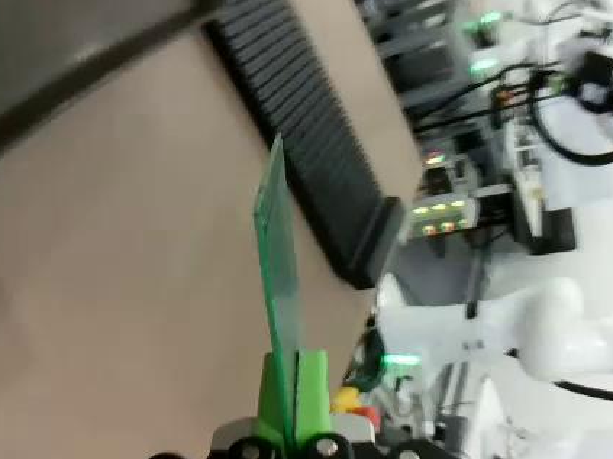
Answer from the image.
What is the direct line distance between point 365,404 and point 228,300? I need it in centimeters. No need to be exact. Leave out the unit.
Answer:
51
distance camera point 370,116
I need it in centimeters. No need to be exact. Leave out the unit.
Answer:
84
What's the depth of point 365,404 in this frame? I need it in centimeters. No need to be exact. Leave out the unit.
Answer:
91
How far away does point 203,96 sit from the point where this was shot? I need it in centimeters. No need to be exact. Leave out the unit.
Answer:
52
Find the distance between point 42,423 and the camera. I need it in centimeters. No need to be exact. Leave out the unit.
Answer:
32
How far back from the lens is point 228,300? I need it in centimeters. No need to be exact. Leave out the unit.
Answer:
50
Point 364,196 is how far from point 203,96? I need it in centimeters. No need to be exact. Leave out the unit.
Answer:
29
